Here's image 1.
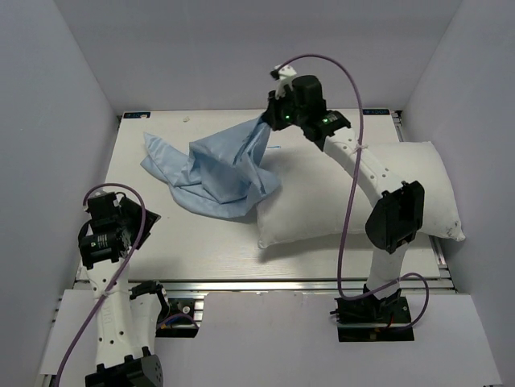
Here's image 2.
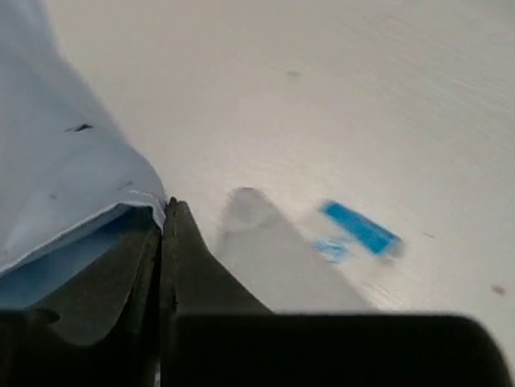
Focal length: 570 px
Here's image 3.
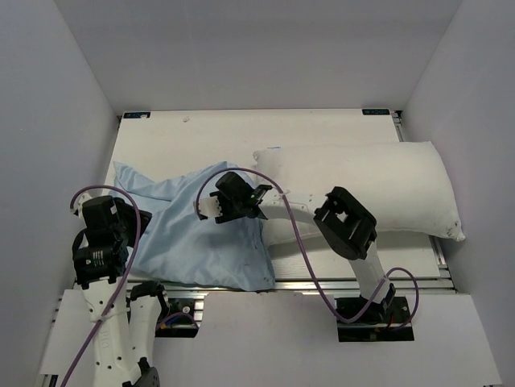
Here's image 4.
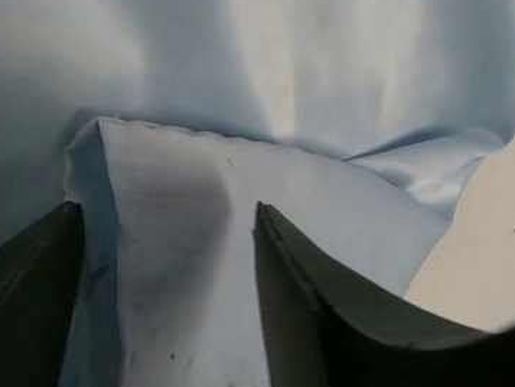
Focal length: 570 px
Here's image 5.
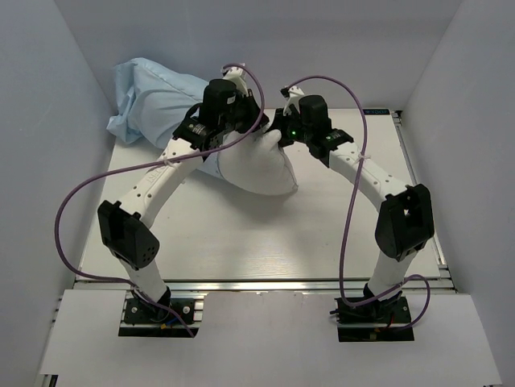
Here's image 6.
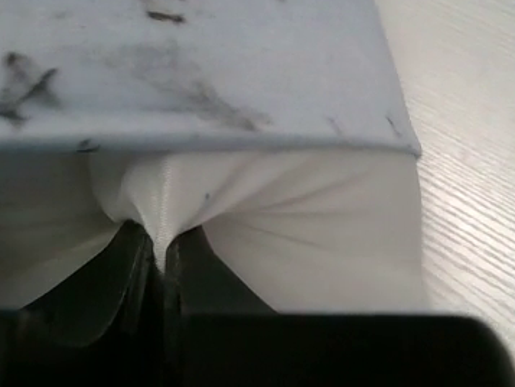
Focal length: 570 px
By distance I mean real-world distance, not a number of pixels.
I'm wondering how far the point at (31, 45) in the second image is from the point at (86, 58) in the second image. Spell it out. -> Five centimetres
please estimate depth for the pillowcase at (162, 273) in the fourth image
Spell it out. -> Sixteen centimetres
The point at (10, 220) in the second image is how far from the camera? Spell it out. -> Thirty-nine centimetres
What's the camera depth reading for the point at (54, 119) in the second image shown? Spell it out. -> Forty-two centimetres
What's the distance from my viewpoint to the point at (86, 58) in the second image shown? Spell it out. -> Forty-five centimetres
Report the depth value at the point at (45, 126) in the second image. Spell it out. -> Forty-two centimetres
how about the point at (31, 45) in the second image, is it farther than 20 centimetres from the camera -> Yes
